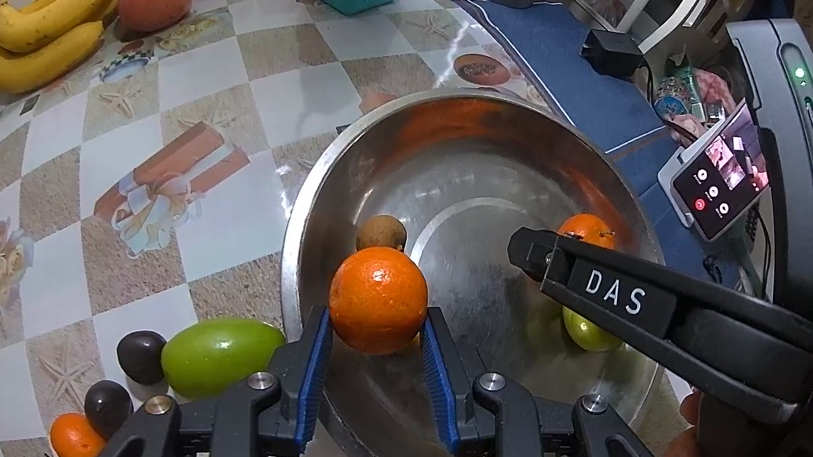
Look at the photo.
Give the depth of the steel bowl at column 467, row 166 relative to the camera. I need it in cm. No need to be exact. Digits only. 21
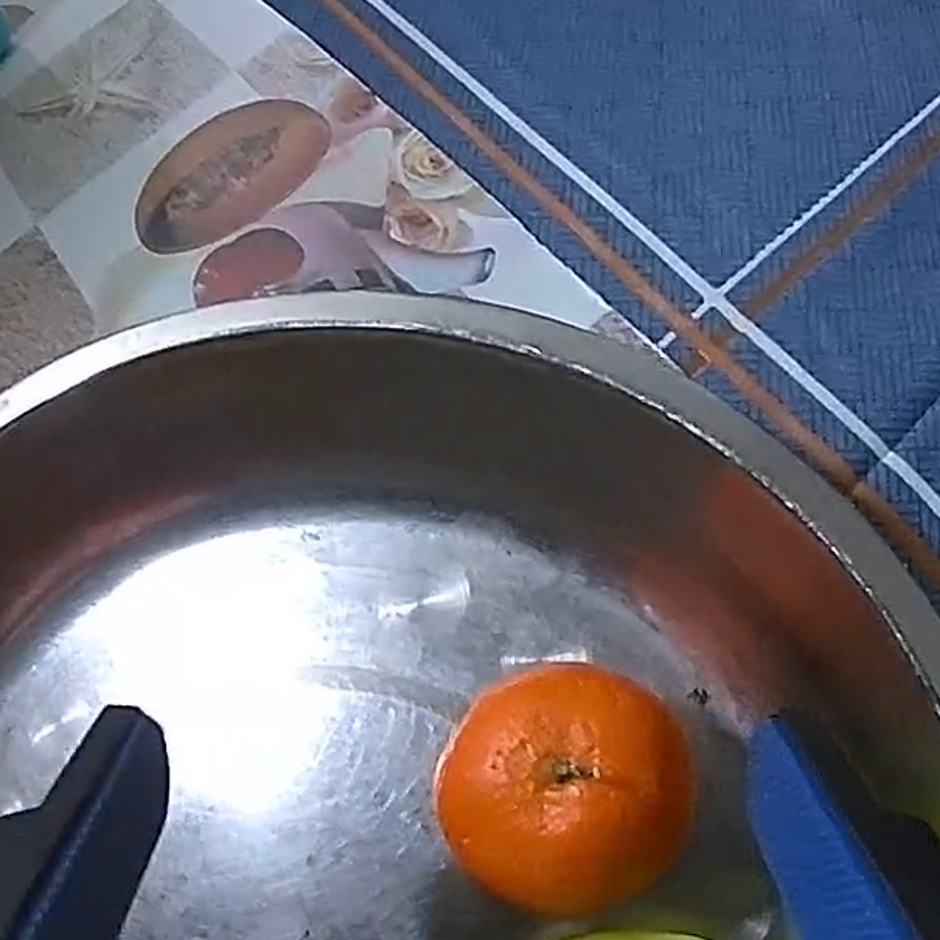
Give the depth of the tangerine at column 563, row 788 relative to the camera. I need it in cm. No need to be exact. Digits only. 13
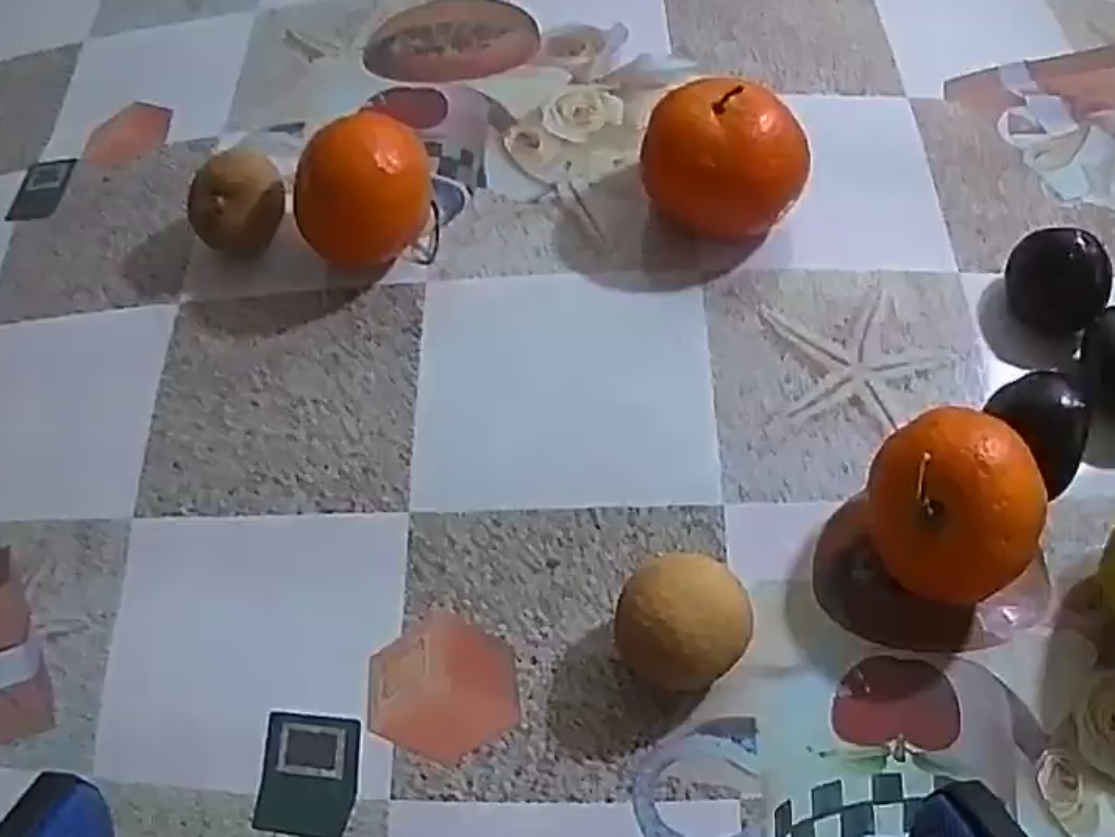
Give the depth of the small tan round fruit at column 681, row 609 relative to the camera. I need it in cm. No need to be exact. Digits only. 17
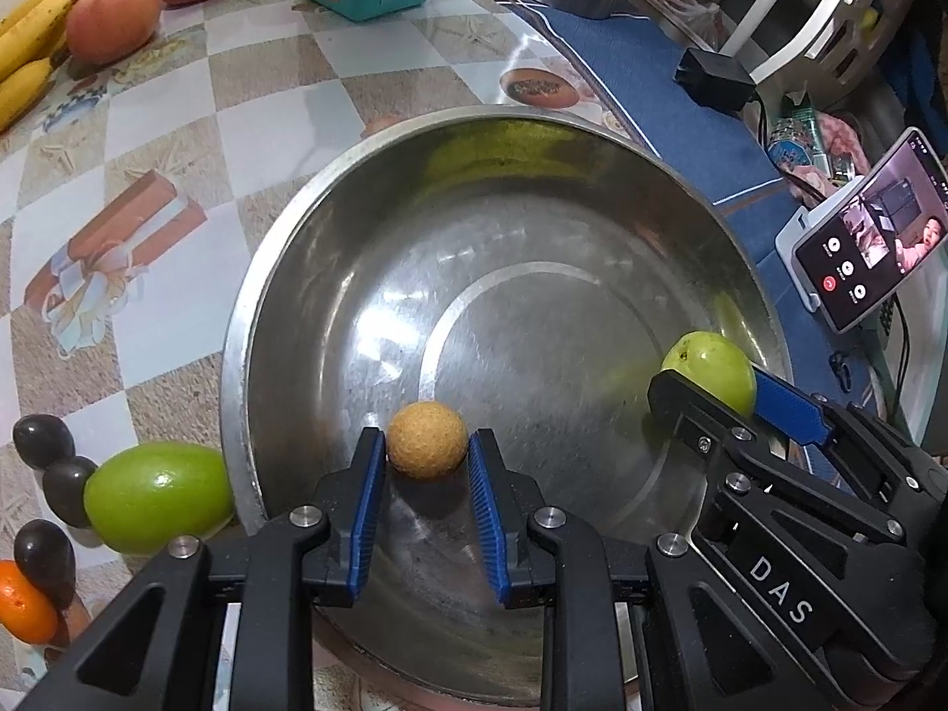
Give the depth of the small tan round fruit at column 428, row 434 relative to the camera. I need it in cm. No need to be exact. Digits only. 12
